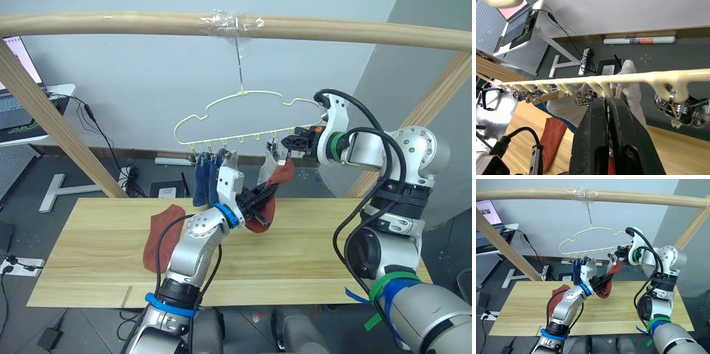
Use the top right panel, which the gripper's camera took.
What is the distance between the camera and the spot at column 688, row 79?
0.067 m

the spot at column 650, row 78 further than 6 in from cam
Nope

